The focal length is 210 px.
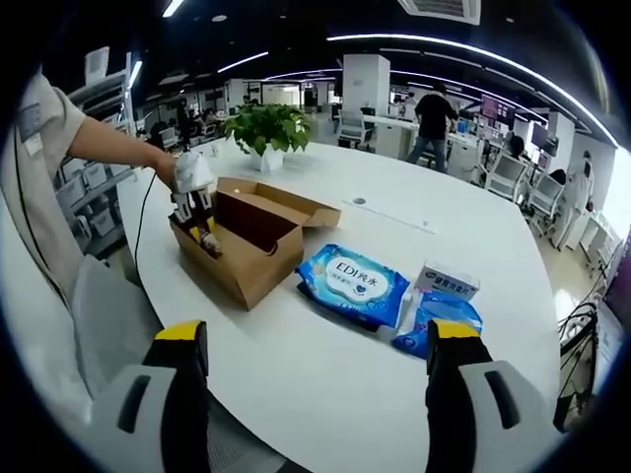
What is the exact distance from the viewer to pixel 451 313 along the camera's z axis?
0.242m

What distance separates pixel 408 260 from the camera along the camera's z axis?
420 millimetres

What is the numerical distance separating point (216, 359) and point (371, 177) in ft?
2.552

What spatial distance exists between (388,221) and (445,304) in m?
0.316

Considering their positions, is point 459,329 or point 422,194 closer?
point 459,329

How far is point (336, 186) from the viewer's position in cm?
71.6

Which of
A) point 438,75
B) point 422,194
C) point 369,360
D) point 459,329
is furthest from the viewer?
point 438,75

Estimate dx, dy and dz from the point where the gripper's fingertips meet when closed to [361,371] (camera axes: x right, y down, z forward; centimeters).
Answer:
(5.2, 13.9, 11.3)

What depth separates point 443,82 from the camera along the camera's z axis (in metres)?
4.055

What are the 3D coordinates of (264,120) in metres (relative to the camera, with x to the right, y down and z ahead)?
(-0.193, -0.419, 0.679)

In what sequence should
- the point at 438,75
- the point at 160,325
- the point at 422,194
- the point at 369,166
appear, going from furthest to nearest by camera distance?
1. the point at 438,75
2. the point at 369,166
3. the point at 422,194
4. the point at 160,325

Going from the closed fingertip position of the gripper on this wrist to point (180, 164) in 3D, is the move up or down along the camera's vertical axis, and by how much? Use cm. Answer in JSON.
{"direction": "up", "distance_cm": 17.4}

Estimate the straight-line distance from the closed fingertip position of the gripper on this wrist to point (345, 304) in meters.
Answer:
0.179

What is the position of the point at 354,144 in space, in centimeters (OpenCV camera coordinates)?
(66.8, -156.3, 339.4)

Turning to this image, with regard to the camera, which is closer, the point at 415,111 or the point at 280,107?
the point at 280,107

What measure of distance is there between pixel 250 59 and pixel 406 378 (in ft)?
21.412

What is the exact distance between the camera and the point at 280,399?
206 millimetres

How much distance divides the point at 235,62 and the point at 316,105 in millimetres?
2872

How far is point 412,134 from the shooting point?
2.869 meters

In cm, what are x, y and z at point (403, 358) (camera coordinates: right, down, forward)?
(13.0, 18.8, 25.0)

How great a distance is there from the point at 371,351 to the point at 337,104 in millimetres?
6138

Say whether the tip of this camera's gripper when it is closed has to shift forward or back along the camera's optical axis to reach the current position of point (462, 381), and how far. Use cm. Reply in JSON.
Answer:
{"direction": "back", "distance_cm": 8.1}

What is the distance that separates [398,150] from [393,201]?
8.863 ft

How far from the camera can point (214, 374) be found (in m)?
0.223

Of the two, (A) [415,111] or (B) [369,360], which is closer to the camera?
(B) [369,360]

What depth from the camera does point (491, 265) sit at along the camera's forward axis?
0.387m

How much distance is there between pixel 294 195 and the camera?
56.1 cm
